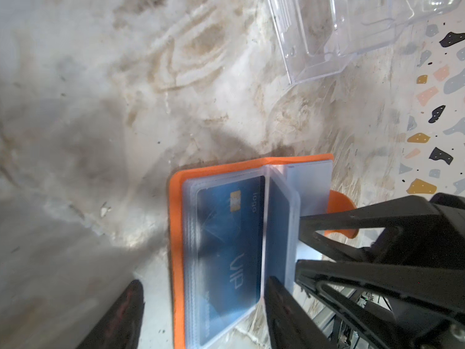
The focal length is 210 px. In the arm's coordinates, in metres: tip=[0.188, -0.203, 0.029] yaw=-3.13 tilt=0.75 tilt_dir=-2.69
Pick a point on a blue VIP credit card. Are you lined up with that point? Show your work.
Blue VIP credit card: pixel (228, 245)
Where the gripper would land if it went straight down: (176, 271)
Gap right in the image ≈ 0.030 m
Gap up in the image ≈ 0.007 m
Image right, in the arm's axes = (cos(yaw), sin(yaw)) = (cos(-3.13), sin(-3.13)) = (-1.000, -0.012)
Image up, in the arm's axes = (-sin(yaw), cos(yaw)) = (0.012, -1.000)
Move = gap right × image right + gap up × image up = 0.030 × (-1.000, -0.012) + 0.007 × (0.012, -1.000) = (-0.030, -0.007) m
Target = tip + move = (0.188, -0.203) + (-0.030, -0.007) = (0.158, -0.210) m
Distance to move = √((-0.030)² + (-0.007)²) = 0.031 m
Lined up (within 0.02 m)? 0.031 ≥ 0.02, so no
